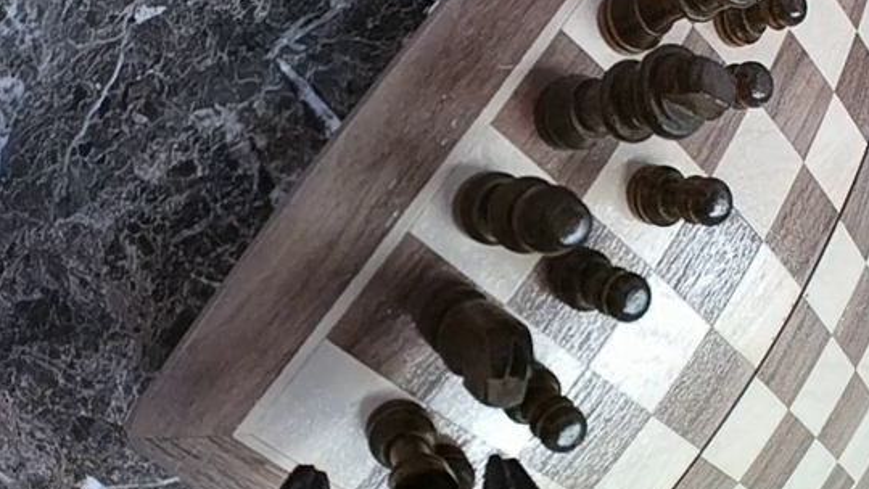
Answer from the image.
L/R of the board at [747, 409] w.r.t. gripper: Right.
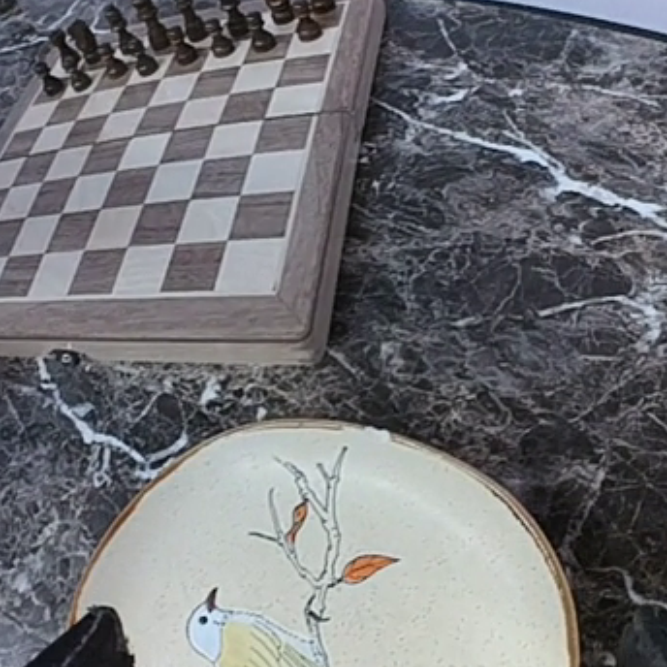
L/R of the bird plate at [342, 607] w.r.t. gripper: Left.
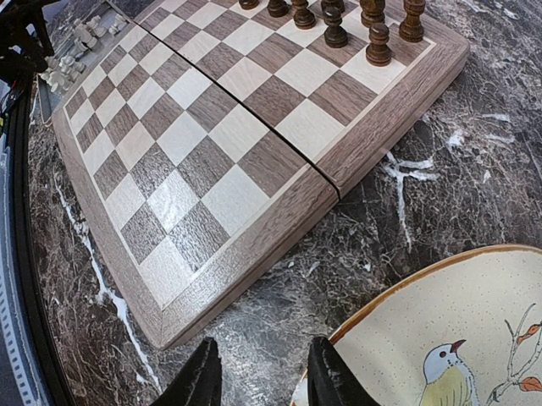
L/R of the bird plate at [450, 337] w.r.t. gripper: Right.
